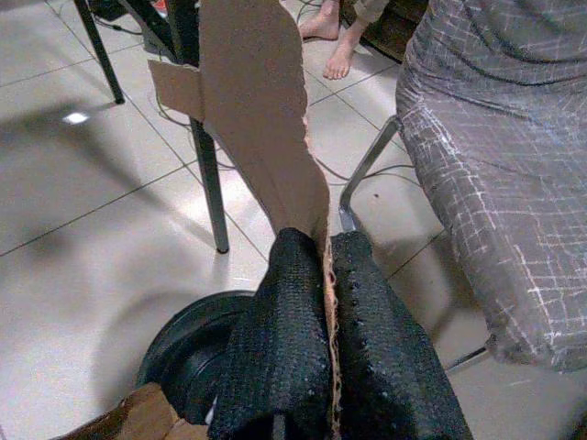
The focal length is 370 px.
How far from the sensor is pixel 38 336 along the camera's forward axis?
717mm

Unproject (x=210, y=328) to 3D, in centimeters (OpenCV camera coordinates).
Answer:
(-12.7, 17.7, 58.2)

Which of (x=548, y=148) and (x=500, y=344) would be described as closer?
(x=500, y=344)

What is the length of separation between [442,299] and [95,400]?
728mm

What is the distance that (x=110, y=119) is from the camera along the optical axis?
3.408 feet

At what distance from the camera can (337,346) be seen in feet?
0.213

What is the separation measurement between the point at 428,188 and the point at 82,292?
70.6cm

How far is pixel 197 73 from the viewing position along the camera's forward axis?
0.160 meters

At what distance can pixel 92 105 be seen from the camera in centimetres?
106.0

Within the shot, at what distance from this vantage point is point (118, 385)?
0.685 metres

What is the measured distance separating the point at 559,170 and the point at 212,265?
0.657 meters

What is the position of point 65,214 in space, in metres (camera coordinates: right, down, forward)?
(-0.526, -0.002, 0.863)

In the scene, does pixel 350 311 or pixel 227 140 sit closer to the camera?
pixel 350 311

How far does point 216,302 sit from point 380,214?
0.551 metres

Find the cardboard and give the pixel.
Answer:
(260,110)

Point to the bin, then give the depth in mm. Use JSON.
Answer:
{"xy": [188, 345], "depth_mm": 574}

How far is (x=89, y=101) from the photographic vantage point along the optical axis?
3.511 ft

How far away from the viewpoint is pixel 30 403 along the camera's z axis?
0.655 metres

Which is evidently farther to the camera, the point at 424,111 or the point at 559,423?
the point at 559,423
